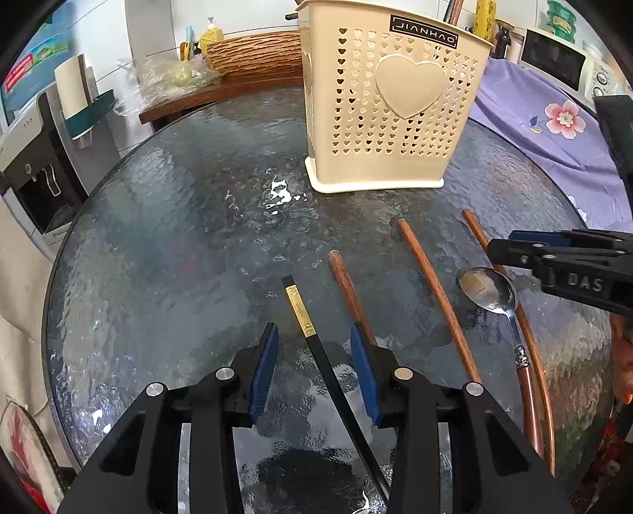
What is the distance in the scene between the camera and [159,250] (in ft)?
0.544

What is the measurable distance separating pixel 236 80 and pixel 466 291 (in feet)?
2.462

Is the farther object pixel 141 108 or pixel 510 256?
pixel 141 108

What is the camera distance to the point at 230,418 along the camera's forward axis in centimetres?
6.2

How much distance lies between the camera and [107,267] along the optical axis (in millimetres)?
156

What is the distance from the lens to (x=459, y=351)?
120 millimetres

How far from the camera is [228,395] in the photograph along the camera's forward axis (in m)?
0.069

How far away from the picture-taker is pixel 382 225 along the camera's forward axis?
0.179 m

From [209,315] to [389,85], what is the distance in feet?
0.620

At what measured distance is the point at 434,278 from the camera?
0.144 meters

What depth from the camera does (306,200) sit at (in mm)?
195

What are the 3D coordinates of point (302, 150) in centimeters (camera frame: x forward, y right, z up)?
(24.6, -1.6, 12.7)

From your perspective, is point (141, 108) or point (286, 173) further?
point (141, 108)

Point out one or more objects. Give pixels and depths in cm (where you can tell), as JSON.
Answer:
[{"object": "woven basket", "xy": [257, 51]}, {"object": "cream utensil holder", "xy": [391, 102], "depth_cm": 13.4}, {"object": "water dispenser", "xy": [36, 165]}, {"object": "round glass table", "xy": [198, 221]}, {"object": "metal spoon", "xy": [489, 290], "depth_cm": 13.1}, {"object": "gold band", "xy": [301, 308]}]

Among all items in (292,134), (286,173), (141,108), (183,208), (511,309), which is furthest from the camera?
(141,108)

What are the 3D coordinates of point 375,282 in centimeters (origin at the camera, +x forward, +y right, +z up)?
(15.1, 3.7, -1.0)

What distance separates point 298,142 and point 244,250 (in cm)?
16.4

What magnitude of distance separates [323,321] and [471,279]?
10.7cm
